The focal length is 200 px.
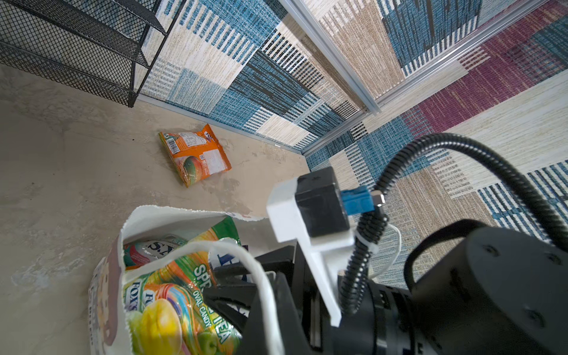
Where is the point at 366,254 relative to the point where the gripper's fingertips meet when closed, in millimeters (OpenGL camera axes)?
(57, 5, -23)

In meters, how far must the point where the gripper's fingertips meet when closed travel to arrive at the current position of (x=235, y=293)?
0.079

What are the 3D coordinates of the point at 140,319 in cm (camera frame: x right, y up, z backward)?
(-11.6, -12.2, -17.4)

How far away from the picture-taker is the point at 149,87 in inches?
20.17

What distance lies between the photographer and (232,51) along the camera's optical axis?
0.500 m

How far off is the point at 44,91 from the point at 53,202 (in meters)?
0.204

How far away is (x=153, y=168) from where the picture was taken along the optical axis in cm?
43.9

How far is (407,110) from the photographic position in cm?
77.1

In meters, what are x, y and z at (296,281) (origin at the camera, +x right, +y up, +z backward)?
(0.018, -0.080, -0.154)

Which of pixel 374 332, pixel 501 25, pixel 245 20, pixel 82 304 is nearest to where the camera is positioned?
pixel 374 332

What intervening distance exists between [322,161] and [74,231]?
0.903 m

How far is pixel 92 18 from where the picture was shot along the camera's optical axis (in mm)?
347

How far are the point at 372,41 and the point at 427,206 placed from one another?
545 millimetres

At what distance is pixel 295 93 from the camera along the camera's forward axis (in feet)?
2.241

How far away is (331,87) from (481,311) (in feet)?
2.337

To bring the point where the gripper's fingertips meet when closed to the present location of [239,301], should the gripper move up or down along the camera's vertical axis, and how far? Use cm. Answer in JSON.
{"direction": "down", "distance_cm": 4.3}

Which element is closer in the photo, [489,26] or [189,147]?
[189,147]

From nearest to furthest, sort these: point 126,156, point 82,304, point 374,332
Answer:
point 374,332 → point 82,304 → point 126,156

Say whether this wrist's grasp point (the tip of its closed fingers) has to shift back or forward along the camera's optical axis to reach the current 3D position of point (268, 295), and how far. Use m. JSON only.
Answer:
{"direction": "back", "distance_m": 0.018}

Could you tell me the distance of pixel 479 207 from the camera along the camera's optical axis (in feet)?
1.993

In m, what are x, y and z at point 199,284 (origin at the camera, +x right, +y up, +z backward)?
(-0.071, -0.102, -0.191)

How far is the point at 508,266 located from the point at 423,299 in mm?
45

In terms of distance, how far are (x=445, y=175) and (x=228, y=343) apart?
80.3cm

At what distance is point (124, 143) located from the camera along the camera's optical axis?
0.419 metres

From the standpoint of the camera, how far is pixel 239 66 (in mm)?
541

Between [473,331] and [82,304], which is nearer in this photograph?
[473,331]

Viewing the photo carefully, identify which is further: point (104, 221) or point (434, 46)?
point (434, 46)
